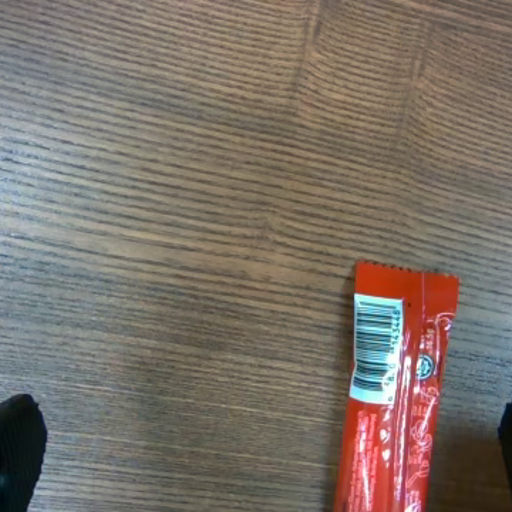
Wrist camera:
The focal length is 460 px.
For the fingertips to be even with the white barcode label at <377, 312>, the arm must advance 5.1 centimeters.
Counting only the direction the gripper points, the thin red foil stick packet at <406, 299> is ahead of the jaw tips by 5.5 centimeters.
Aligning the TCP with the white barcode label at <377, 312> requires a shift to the right.
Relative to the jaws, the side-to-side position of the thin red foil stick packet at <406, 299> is 4.2 centimeters to the right.
